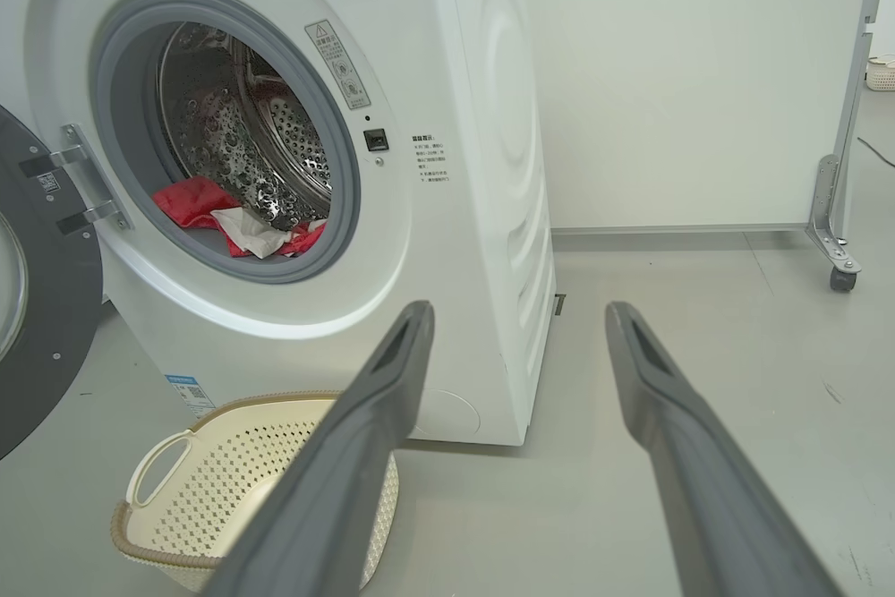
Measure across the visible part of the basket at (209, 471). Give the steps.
Actual span ≈ 24.8 cm
Opposite edges: (145, 563), (262, 396)
Apparent span = √((262 − 145)² + (563 − 396)²) = 204 px
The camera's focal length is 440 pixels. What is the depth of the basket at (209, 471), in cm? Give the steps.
Distance = focal length × actual span / apparent span = 440 × 24.8 / 204 = 53.5 cm
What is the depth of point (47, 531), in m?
0.693
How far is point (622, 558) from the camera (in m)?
0.543
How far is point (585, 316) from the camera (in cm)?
98.5
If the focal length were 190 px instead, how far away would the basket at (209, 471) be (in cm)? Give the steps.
Distance = focal length × actual span / apparent span = 190 × 24.8 / 204 = 23.1 cm
